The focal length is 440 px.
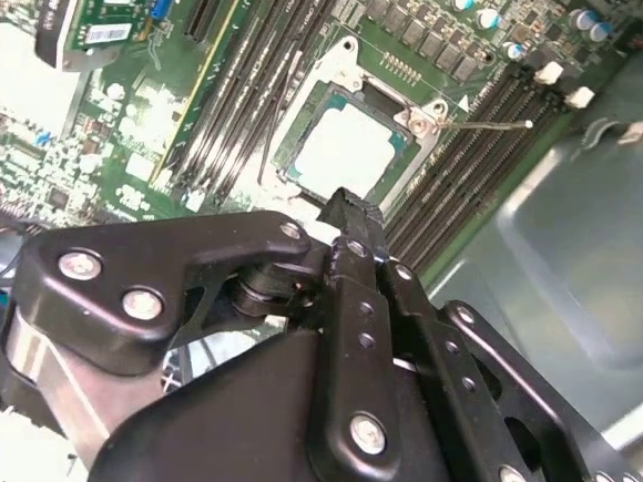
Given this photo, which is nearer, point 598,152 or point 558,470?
point 558,470

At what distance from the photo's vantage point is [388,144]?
0.764 ft

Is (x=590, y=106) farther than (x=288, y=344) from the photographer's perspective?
Yes

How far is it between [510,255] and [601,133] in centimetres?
7.2

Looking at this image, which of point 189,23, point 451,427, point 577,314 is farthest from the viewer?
point 189,23

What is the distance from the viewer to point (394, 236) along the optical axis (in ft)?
0.865

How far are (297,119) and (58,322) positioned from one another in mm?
188

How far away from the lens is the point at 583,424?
0.329 ft

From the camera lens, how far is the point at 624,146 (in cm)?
19.6

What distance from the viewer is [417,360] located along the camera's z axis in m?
0.097

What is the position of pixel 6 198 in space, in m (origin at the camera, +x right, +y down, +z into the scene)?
(-0.194, -0.026, 0.266)

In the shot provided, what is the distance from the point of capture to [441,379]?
0.086 m

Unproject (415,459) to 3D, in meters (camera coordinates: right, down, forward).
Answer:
(0.016, 0.036, 0.072)

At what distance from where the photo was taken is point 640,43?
0.681 ft

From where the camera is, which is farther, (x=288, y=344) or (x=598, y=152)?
(x=598, y=152)

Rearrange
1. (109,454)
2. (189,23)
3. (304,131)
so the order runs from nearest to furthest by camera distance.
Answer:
1. (109,454)
2. (189,23)
3. (304,131)

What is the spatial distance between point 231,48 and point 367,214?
11.8cm

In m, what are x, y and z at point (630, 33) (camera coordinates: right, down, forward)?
(0.150, -0.101, 0.211)

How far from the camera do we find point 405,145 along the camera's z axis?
0.776 ft

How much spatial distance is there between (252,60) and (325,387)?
19.4 cm

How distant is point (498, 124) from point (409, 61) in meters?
0.058

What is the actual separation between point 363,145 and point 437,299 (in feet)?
0.344

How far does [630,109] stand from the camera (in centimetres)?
20.1
